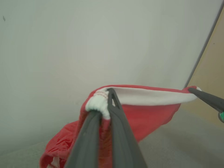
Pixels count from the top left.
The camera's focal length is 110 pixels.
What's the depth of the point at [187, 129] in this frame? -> That's 48.1 centimeters.
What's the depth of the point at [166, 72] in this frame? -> That's 78.2 centimeters.
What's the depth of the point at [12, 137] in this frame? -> That's 29.2 centimeters.
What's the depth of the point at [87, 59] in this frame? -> That's 37.4 centimeters.
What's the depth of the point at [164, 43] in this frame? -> That's 64.4 centimeters.
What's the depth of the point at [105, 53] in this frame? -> That's 41.4 centimeters.
